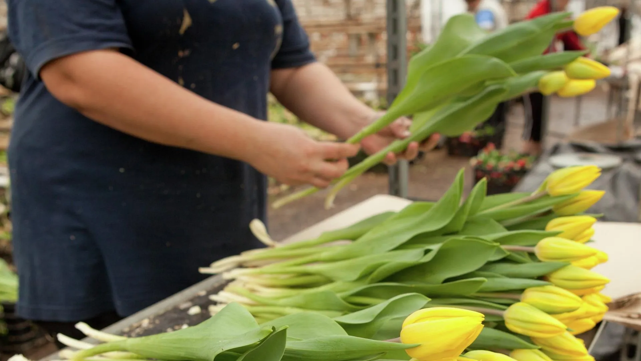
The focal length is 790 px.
From where the picture was taken, the green tulip leaf at pixel <352, 264> is about 43.0 inches away.
